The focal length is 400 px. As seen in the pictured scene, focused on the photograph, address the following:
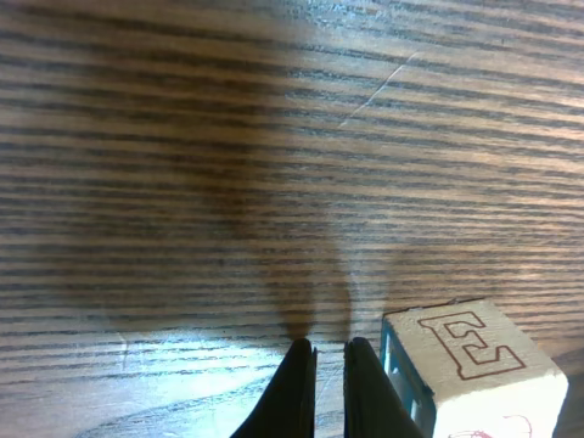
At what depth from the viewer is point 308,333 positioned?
3.92 inches

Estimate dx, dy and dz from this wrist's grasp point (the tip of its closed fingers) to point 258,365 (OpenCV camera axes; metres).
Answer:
(-0.015, 0.003, 0.006)

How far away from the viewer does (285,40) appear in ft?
0.24

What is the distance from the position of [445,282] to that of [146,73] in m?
0.08

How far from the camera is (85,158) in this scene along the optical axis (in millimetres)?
75

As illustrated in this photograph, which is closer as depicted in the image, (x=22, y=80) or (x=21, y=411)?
(x=22, y=80)

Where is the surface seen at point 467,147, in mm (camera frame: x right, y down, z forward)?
(39, -16, 85)

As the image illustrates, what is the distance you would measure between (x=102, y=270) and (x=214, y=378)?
3.9cm

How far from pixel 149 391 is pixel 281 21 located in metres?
0.09

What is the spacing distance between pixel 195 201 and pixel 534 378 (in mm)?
78

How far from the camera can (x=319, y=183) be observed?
8.4 cm

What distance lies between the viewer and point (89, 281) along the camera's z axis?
8.5cm

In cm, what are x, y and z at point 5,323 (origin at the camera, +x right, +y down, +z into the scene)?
(-5.9, 2.2, 8.6)

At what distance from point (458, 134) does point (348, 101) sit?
2.6 cm

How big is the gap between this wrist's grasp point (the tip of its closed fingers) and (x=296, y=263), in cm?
2.5

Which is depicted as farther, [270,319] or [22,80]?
[270,319]

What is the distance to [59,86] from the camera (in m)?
0.07

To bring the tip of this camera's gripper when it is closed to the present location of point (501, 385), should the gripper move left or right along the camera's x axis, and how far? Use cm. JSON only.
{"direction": "right", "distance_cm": 3.5}

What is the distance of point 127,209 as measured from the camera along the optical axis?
80 millimetres

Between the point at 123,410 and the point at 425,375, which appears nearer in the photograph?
the point at 425,375

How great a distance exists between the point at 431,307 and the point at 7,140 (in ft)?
0.32

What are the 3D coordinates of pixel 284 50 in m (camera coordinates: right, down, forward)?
(-0.001, -0.031, 0.073)

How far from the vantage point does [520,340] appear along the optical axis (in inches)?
3.42

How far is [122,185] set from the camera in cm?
7.8
